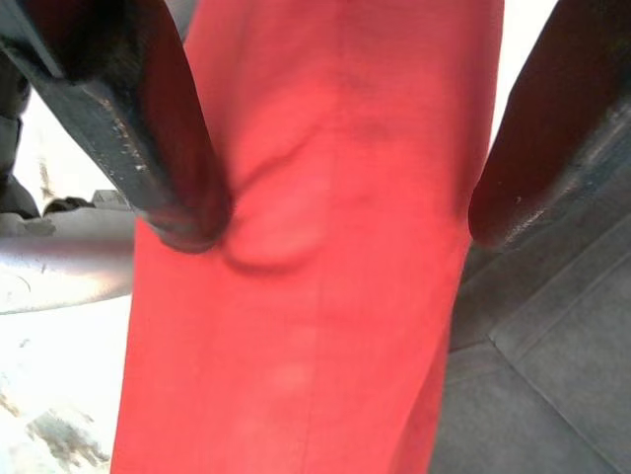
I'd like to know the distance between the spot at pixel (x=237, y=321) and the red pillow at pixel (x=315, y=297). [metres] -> 0.022m
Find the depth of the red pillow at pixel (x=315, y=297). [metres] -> 0.089m
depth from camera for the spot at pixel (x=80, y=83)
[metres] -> 0.050m
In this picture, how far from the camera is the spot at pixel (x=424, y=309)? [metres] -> 0.102m
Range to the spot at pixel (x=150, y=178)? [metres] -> 0.062m
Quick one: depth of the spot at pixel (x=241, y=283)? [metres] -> 0.095m
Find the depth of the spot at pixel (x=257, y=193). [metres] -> 0.090m
